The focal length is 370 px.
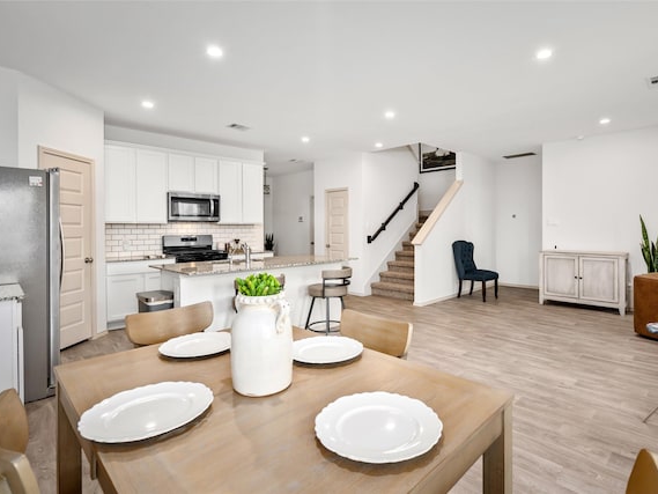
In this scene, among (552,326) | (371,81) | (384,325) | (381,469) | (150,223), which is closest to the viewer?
(381,469)

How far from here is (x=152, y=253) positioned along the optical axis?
5828 millimetres

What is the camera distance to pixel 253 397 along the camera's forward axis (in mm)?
1143

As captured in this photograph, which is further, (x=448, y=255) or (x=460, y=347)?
(x=448, y=255)

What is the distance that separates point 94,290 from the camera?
4.62m

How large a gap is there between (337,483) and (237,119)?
16.8ft

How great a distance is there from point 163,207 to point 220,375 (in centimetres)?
495

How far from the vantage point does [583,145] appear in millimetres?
6055

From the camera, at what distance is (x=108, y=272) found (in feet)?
16.0

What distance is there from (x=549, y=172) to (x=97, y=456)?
7382mm

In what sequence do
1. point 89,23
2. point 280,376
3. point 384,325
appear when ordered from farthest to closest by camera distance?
point 89,23 → point 384,325 → point 280,376

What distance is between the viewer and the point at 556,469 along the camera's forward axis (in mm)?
1976

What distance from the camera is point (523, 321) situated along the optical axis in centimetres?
516

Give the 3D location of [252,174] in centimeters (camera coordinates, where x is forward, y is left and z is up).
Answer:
(678, 138, 133)

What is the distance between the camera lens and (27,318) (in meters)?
2.91

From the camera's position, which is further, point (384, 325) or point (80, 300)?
point (80, 300)

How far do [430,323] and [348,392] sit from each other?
4185 mm

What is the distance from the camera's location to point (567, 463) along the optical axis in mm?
2019

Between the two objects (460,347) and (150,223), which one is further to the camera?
(150,223)

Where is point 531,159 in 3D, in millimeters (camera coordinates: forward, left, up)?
(7677, -4327, 1875)

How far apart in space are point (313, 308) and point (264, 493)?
400 cm

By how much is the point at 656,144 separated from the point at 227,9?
6366 millimetres

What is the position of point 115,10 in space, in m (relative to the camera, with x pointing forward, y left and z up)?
(2.65, 1.50, 1.66)
